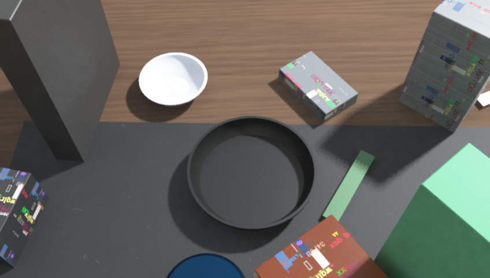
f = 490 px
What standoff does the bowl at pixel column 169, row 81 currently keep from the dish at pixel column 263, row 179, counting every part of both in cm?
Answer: 5.4 cm.
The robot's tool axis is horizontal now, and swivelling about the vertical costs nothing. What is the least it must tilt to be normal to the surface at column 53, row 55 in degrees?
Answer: 0 degrees.
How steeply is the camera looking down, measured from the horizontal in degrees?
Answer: 56 degrees.
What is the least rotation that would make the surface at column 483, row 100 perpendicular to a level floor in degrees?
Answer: 89 degrees.
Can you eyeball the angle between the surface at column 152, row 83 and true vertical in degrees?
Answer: 51 degrees.
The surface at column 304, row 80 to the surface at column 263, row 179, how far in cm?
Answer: 14.9 cm.
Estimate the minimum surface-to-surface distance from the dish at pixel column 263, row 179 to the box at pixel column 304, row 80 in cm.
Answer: 5.0 cm.
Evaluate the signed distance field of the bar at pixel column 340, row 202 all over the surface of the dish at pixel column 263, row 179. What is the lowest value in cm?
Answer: 2.3 cm.
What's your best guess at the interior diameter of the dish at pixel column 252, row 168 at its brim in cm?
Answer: 14.0 cm.
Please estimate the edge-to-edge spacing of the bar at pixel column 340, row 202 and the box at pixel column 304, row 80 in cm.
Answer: 5.9 cm.
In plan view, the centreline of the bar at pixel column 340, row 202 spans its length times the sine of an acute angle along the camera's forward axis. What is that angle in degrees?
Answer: 58 degrees.
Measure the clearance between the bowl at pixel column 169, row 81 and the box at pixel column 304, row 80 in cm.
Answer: 9.5 cm.
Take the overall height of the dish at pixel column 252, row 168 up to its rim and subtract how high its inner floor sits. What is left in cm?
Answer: 2.2 cm.
